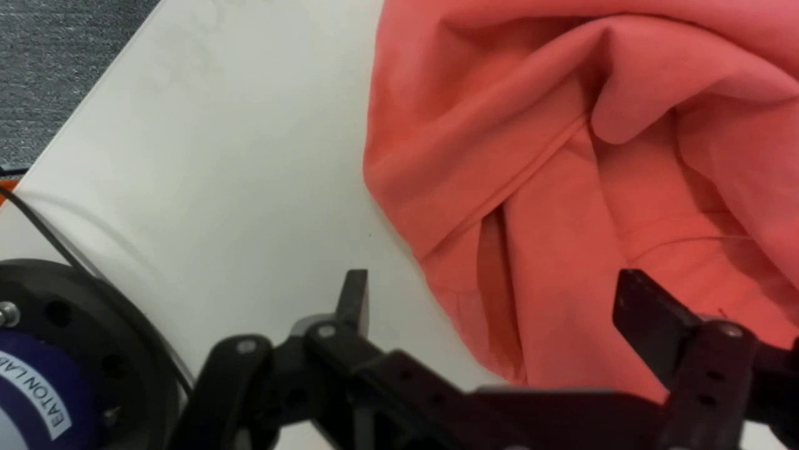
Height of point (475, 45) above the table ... 37 mm.
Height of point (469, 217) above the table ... 30 mm.
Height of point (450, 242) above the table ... 26 mm.
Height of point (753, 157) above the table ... 39 mm.
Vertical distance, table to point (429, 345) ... 0 mm.
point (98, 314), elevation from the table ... 19 mm.
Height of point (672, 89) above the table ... 56 mm.
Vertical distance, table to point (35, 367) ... 38 mm.
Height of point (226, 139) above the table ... 0 mm.
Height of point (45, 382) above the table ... 41 mm.
